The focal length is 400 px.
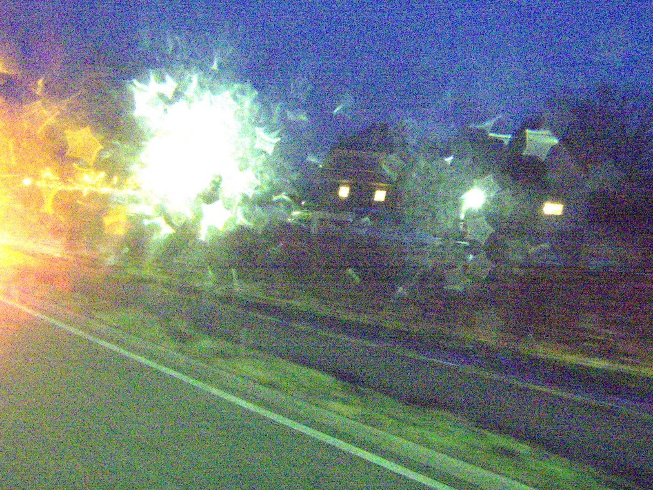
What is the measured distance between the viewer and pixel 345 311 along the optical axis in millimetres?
12291

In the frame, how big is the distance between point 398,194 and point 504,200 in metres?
10.5

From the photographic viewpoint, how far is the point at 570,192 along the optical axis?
33.9m

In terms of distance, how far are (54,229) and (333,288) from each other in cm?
1145

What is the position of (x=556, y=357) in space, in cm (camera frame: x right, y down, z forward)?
(610, 289, 1053)

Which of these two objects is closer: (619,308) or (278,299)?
(619,308)

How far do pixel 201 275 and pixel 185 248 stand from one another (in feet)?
3.83

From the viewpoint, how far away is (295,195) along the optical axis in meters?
17.9

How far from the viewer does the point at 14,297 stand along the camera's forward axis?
7.50m

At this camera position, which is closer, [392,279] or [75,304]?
[75,304]

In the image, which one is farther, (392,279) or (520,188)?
(520,188)

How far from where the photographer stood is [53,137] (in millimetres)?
43771

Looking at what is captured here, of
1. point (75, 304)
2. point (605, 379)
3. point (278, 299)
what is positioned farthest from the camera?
point (278, 299)

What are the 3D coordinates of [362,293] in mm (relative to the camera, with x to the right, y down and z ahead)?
(1105, 1431, 12320)

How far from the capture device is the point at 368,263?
488 inches

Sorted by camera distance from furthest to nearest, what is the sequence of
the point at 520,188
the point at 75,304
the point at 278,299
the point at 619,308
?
the point at 520,188 > the point at 278,299 > the point at 619,308 > the point at 75,304

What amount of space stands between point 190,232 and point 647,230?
25992mm

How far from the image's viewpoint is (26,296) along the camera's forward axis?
7420 mm

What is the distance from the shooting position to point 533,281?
11091 millimetres

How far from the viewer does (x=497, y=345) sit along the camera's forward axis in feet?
36.0

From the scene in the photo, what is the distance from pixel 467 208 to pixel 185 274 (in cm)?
3878

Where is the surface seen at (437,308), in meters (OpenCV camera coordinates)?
(3.23, 1.78, 11.59)

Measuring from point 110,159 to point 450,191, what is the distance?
6131 cm
